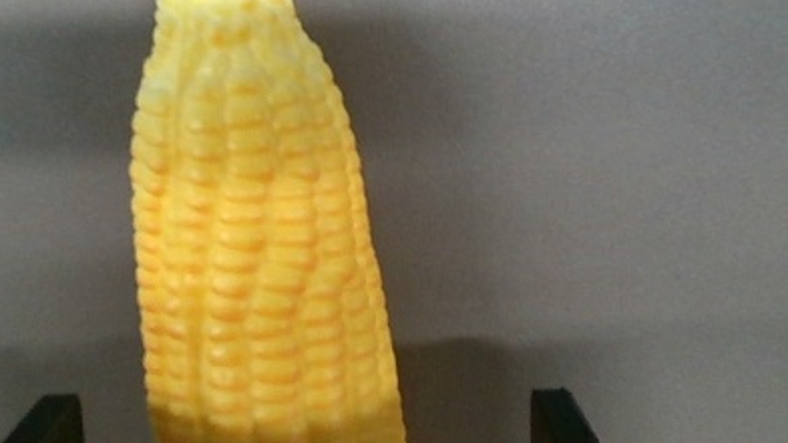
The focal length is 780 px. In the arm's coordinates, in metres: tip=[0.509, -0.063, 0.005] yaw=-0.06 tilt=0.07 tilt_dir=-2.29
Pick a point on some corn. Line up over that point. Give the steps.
Corn: pixel (272, 395)
Going straight down, the gripper lands at: (309, 405)
Gap right in the picture ≈ -0.003 m
Gap up in the picture ≈ 0.016 m
Picture right, in the arm's axes = (cos(yaw), sin(yaw)) = (cos(-0.06), sin(-0.06)) = (0.998, -0.060)
Picture up, in the arm's axes = (-sin(yaw), cos(yaw)) = (0.060, 0.998)
Move = gap right × picture right + gap up × picture up = -0.003 × (0.998, -0.060) + 0.016 × (0.060, 0.998) = (-0.002, 0.016) m
Goal = tip + move = (0.509, -0.063) + (-0.002, 0.016) = (0.507, -0.047) m
Distance to move = √((-0.002)² + 0.016²) = 0.016 m
Already lined up (within 0.02 m)? 0.016 < 0.02, so yes
